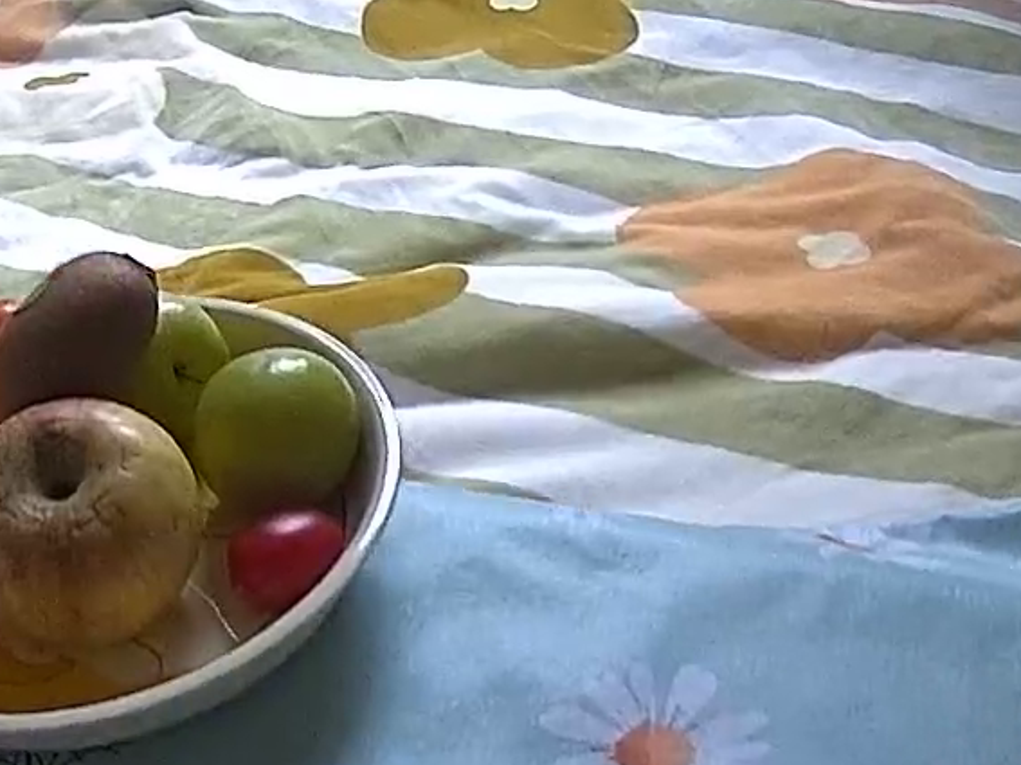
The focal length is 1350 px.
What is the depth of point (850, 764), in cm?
35.5
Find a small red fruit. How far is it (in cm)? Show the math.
Location: (283, 558)
Edge pixels: (239, 596), (323, 512)
Size in pixels = √((323 − 239)² + (596 − 512)²) = 119 px
True size ≈ 3.4 cm
Distance from the camera = focal length × true size / size in pixels = 1350 × 3.4 / 119 = 38.6 cm
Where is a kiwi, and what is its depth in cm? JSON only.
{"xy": [74, 339], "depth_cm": 37.3}
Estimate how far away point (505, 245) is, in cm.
88.9
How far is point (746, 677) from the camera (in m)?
0.378
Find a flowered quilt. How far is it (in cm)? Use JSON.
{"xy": [704, 242], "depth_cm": 87.9}
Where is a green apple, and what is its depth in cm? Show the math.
Location: (274, 411)
Edge pixels: (267, 347), (285, 507)
Size in pixels = √((285 − 267)² + (507 − 347)²) = 161 px
True size ≈ 4.9 cm
Distance from the camera = focal length × true size / size in pixels = 1350 × 4.9 / 161 = 41.1 cm
